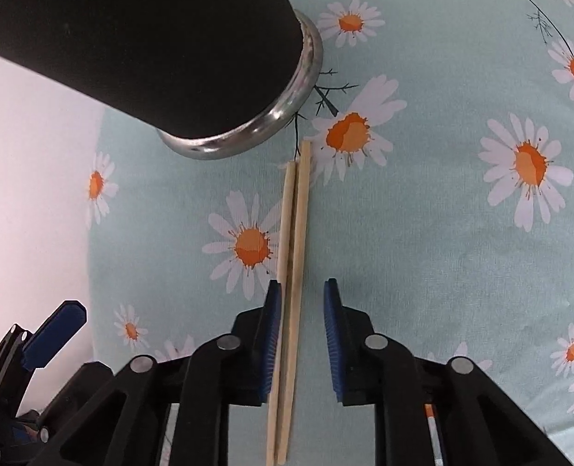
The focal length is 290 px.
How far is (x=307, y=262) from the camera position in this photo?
5.45 inches

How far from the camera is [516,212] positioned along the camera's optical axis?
10.7 centimetres

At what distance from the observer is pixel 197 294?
0.157 meters

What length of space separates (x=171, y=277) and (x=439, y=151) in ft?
0.542

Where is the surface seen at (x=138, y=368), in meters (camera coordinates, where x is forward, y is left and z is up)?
(0.067, 0.043, -0.039)

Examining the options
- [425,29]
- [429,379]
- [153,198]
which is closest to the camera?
[429,379]

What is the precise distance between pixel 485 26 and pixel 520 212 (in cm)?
11.7

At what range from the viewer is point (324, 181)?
0.136m

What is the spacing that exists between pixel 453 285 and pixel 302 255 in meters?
0.076

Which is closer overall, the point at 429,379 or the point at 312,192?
the point at 429,379

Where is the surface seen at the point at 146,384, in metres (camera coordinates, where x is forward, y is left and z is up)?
(0.062, 0.038, -0.041)

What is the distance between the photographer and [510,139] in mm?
106

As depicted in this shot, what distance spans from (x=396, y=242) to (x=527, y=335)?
0.094m

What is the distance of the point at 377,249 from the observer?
0.422 ft

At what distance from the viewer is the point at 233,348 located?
0.079 m

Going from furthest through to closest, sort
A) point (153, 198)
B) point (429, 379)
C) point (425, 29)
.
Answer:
point (153, 198)
point (425, 29)
point (429, 379)

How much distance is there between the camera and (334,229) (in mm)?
135

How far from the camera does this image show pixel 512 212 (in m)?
0.107

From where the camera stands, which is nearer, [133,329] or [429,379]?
[429,379]

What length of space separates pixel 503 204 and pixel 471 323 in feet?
0.200

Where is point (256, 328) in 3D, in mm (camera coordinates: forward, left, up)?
(92, 11, -32)

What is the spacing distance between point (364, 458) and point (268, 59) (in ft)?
0.728
